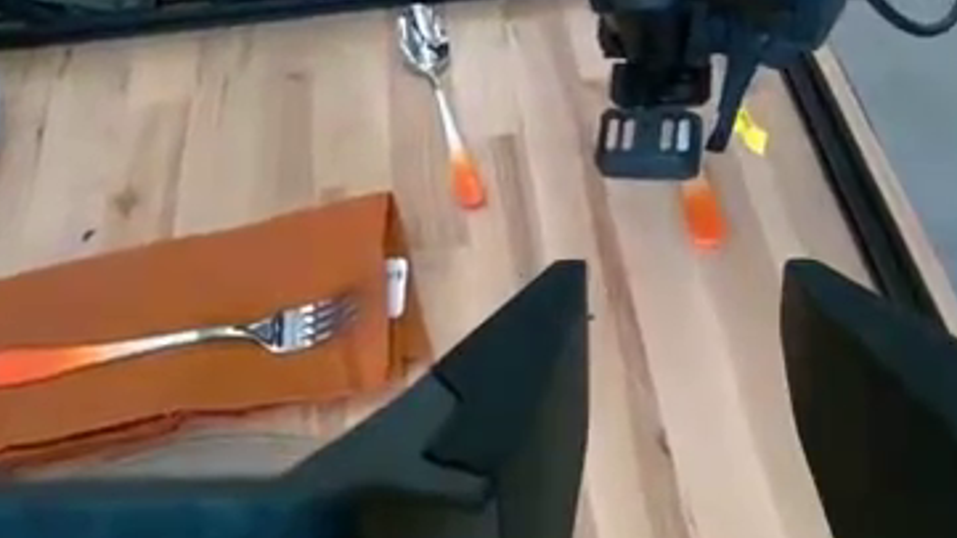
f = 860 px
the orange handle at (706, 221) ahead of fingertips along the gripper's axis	38 cm
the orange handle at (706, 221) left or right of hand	right
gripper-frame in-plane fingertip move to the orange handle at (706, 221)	right: 5 cm, down: 17 cm
